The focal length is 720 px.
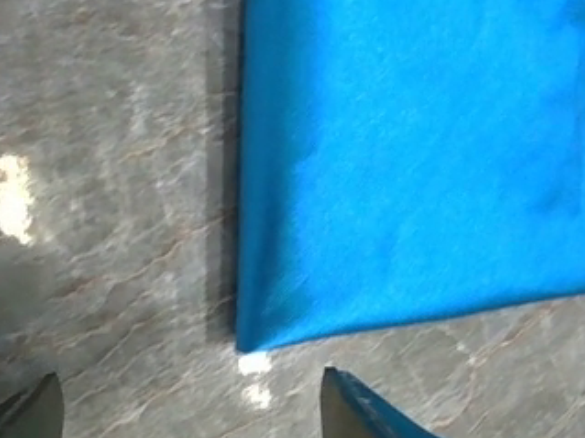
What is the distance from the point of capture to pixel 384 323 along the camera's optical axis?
7.41 inches

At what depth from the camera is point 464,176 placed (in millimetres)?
201

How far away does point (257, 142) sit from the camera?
0.536 ft

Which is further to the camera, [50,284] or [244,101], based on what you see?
[244,101]

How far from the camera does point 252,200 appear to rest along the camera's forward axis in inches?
6.47

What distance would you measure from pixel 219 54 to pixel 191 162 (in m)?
0.024

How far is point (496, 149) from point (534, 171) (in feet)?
0.064

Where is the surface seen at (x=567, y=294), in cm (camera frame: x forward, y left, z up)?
(24.1, -8.7, -2.5)

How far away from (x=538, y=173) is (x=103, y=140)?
133 millimetres

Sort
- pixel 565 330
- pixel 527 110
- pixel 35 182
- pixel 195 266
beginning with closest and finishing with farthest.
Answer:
pixel 35 182 < pixel 195 266 < pixel 527 110 < pixel 565 330

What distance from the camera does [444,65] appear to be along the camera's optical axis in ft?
0.627

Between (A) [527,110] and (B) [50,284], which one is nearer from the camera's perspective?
(B) [50,284]

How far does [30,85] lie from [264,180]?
0.054 m

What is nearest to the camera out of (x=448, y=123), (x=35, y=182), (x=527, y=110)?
(x=35, y=182)

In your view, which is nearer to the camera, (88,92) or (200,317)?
(88,92)

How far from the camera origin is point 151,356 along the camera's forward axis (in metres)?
0.159

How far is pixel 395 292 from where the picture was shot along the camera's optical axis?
187 millimetres

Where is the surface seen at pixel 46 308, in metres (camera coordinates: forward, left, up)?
(0.143, 0.051, -0.018)

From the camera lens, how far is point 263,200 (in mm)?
164

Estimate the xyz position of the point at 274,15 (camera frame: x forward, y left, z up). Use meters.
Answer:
(0.160, 0.004, 0.043)

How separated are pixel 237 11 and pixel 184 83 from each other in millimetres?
20

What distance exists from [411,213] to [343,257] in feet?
0.081

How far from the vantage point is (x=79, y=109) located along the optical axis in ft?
0.468
